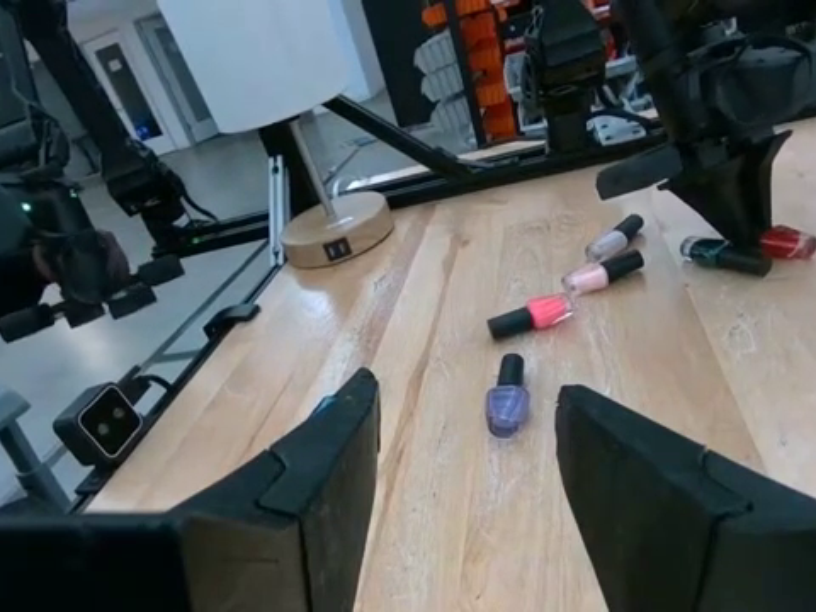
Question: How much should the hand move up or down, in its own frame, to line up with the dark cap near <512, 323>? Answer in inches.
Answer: down 3.7

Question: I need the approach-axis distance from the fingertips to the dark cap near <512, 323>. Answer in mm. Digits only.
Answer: 275

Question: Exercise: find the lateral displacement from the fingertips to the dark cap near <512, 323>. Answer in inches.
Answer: right 2.5

